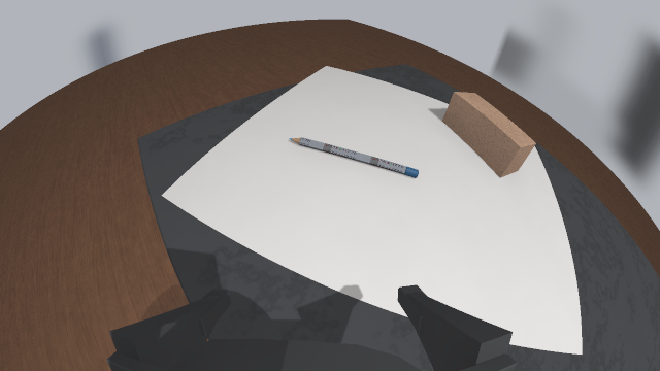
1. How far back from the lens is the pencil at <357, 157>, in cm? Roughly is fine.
About 25 centimetres from the camera.
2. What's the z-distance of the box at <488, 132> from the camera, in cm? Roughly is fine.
That's 28 centimetres.
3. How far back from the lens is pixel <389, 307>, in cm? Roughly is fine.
Looks like 15 centimetres.
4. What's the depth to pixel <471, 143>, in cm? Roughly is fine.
31 centimetres.
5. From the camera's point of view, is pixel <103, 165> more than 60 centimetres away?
Yes.
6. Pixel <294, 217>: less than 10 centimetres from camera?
No.
